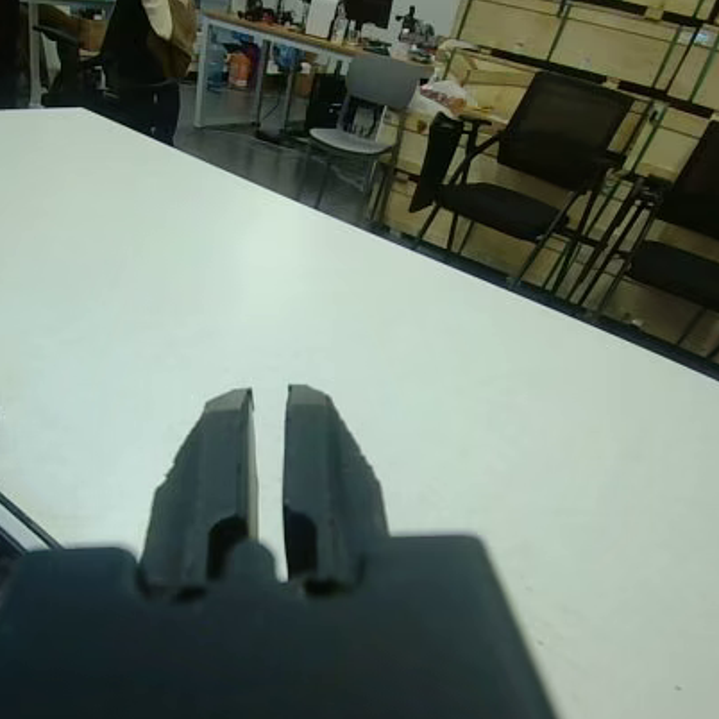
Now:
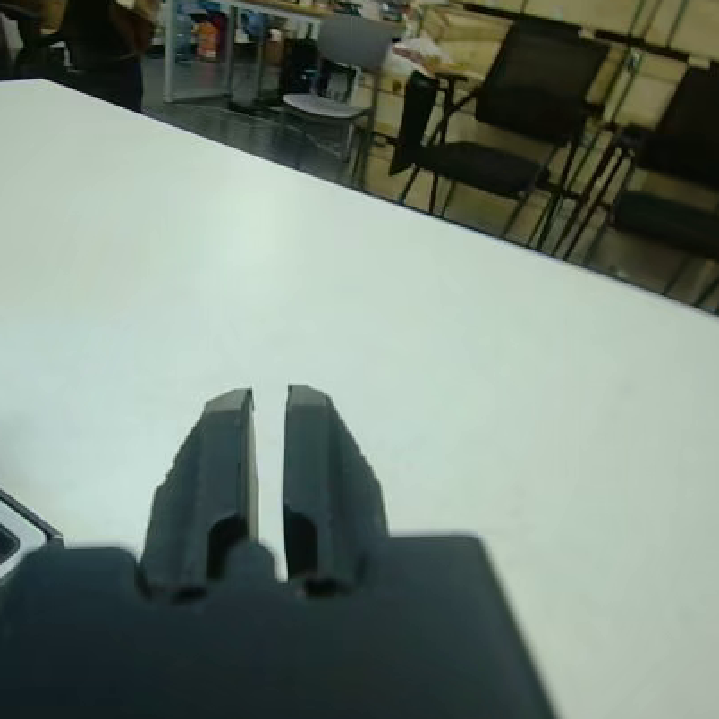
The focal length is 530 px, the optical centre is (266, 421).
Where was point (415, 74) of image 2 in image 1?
[440, 115]
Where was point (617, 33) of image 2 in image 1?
[641, 85]
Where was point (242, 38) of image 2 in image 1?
[273, 69]
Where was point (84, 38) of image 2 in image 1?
[119, 61]
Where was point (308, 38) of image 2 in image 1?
[337, 73]
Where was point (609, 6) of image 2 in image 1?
[634, 58]
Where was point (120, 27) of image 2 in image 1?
[157, 55]
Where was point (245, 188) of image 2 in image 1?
[272, 228]
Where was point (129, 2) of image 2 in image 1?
[167, 33]
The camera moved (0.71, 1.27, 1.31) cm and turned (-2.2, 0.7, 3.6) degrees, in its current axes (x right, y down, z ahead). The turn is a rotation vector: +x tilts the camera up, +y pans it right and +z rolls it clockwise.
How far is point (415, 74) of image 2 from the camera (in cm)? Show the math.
In image 1: (440, 115)
Lens distortion: small
With the camera's turn undone = (440, 115) rotated by (2.2, -0.7, -3.6) degrees = (416, 78)
Shift in y = 78 - 74 = 4 px, too small to triangulate
Depth: about 207.6 cm
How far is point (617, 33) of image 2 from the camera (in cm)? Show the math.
In image 1: (641, 85)
Lens distortion: too large to triangulate
Depth: about 207.3 cm
